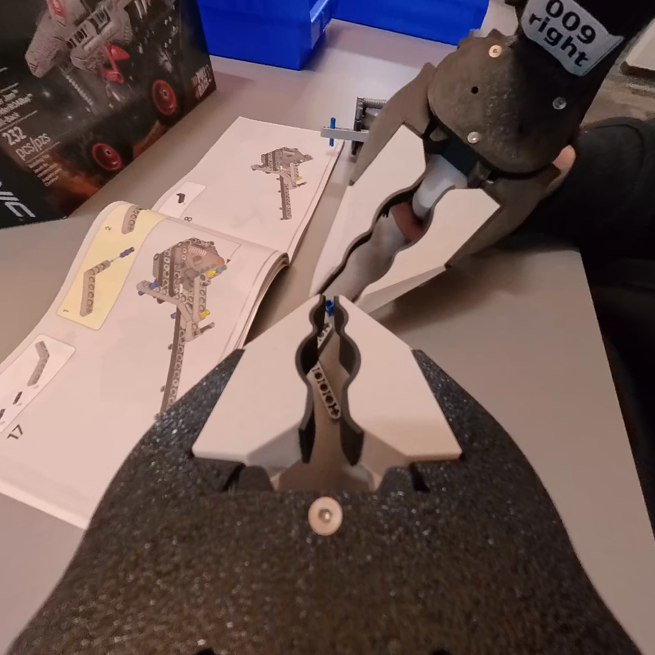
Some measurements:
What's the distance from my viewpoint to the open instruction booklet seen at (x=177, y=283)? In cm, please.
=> 17.9 cm from the camera.
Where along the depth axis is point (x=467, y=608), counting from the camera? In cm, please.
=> Close to 4.0 cm.
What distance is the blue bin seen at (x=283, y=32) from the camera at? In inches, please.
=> Close to 14.2 in.
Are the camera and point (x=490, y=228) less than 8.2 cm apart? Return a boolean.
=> False
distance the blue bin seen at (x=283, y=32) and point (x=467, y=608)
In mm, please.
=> Straight line: 542 mm.
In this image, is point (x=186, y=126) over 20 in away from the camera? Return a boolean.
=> False
